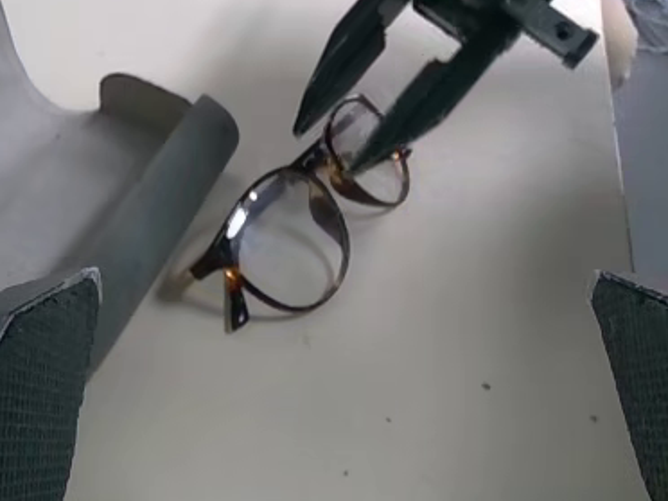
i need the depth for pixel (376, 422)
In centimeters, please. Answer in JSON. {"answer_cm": 21.8}
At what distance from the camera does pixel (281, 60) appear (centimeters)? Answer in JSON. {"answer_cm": 34.1}
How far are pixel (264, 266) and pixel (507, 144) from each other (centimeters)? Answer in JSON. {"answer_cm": 15.1}
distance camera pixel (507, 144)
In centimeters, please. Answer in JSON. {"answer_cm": 34.1}
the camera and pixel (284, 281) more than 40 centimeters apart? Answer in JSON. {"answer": false}
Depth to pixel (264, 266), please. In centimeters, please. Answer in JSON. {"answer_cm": 24.9}
